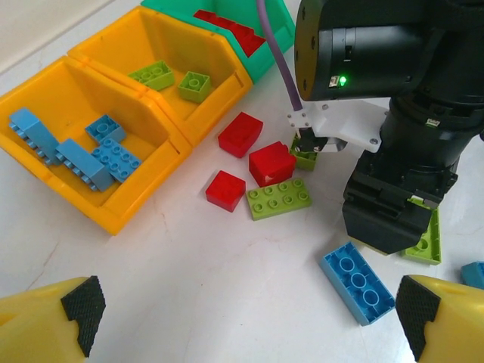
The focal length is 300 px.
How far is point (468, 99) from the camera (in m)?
0.165
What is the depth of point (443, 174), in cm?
21.0
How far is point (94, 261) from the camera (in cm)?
29.1
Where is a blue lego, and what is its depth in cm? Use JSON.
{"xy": [29, 128], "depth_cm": 29.6}
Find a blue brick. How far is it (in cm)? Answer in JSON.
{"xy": [368, 300], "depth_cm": 25.3}
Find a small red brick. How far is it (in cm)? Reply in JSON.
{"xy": [225, 190], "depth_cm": 30.8}
